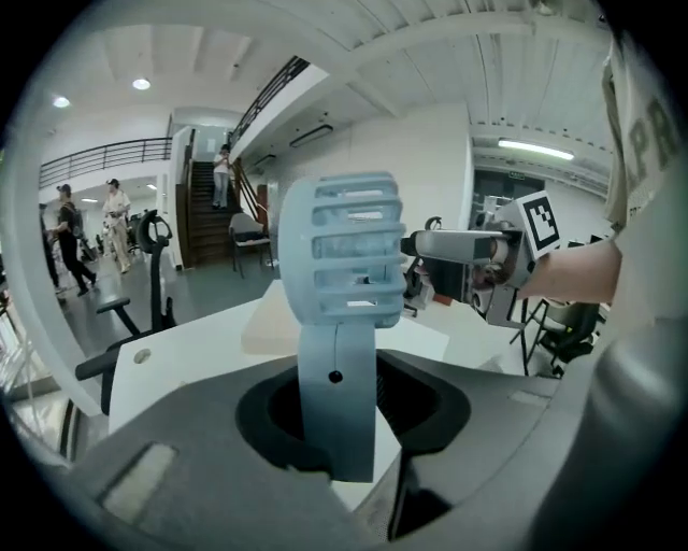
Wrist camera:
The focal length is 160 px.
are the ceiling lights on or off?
they're on
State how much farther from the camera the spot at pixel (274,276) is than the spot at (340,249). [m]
1.95 meters.
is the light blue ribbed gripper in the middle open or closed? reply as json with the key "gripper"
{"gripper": "closed"}
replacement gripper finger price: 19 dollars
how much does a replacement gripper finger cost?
19 dollars
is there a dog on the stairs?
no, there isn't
